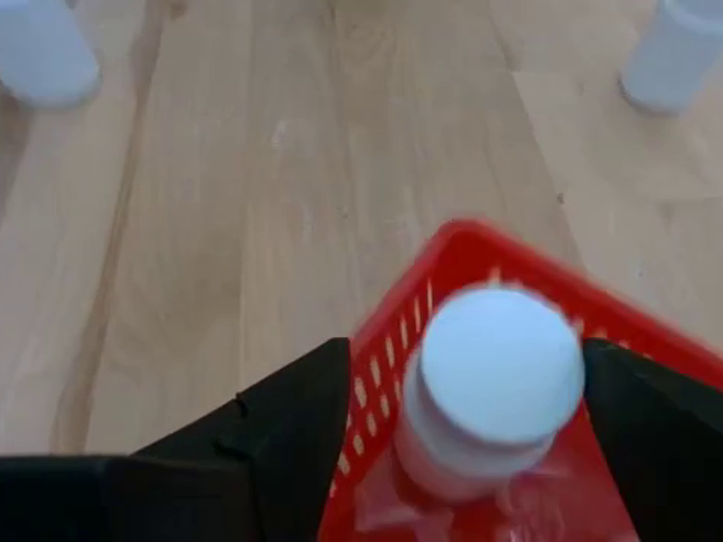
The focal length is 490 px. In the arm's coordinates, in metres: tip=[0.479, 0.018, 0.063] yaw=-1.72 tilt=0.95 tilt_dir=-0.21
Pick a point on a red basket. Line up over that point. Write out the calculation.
Red basket: at (469, 256)
Where the gripper would land: (462, 356)
Error right in the picture ~ 0.006 m
Error up in the picture ~ 0.038 m
Picture right, in the arm's axes = (cos(yaw), sin(yaw)) = (cos(-1.72), sin(-1.72)) = (-0.149, -0.989)
Picture up, in the arm's axes = (-sin(yaw), cos(yaw)) = (0.989, -0.149)
Move = error right * picture right + error up * picture up = 0.006 * (-0.149, -0.989) + 0.038 * (0.989, -0.149) = (0.037, -0.012) m
Target = tip + move = (0.479, 0.018) + (0.037, -0.012) = (0.516, 0.006) m
Distance to move = sqrt(0.037**2 + (-0.012)**2) = 0.039 m
Already lined up (within 0.02 m)? 0.039 >= 0.02, so no
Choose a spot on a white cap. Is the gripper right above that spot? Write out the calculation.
White cap: at (502, 368)
Where the gripper would land: (462, 356)
Error right in the picture ~ 0.007 m
Error up in the picture ~ -0.005 m
Picture right, in the arm's axes = (cos(yaw), sin(yaw)) = (cos(-1.72), sin(-1.72)) = (-0.149, -0.989)
Picture up, in the arm's axes = (-sin(yaw), cos(yaw)) = (0.989, -0.149)
Move = error right * picture right + error up * picture up = 0.007 * (-0.149, -0.989) + (-0.005) * (0.989, -0.149) = (-0.006, -0.006) m
Target = tip + move = (0.479, 0.018) + (-0.006, -0.006) = (0.473, 0.012) m
Distance to move = sqrt((-0.006)**2 + (-0.006)**2) = 0.008 m
Lined up (within 0.02 m)? 0.008 < 0.02, so yes
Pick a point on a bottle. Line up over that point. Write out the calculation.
Bottle: at (693, 29)
Where the gripper would land: (462, 356)
Error right in the picture ~ 0.121 m
Error up in the picture ~ 0.176 m
Picture right, in the arm's axes = (cos(yaw), sin(yaw)) = (cos(-1.72), sin(-1.72)) = (-0.149, -0.989)
Picture up, in the arm's axes = (-sin(yaw), cos(yaw)) = (0.989, -0.149)
Move = error right * picture right + error up * picture up = 0.121 * (-0.149, -0.989) + 0.176 * (0.989, -0.149) = (0.156, -0.146) m
Target = tip + move = (0.479, 0.018) + (0.156, -0.146) = (0.635, -0.128) m
Distance to move = sqrt(0.156**2 + (-0.146)**2) = 0.214 m
Already lined up (within 0.02 m)? 0.214 >= 0.02, so no
